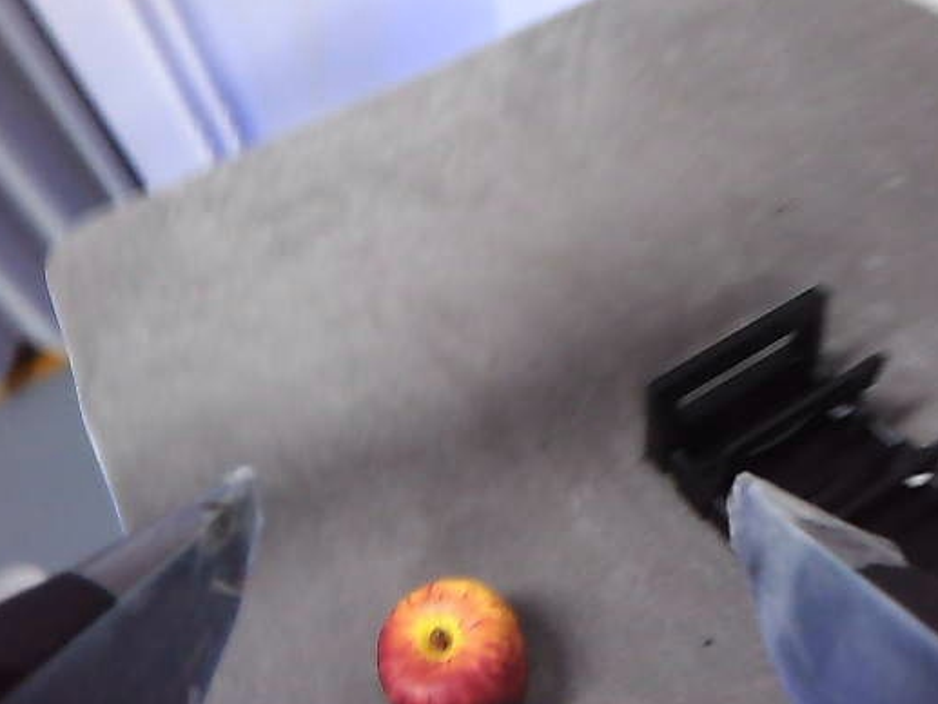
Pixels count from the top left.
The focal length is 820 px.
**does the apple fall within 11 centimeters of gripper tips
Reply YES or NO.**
NO

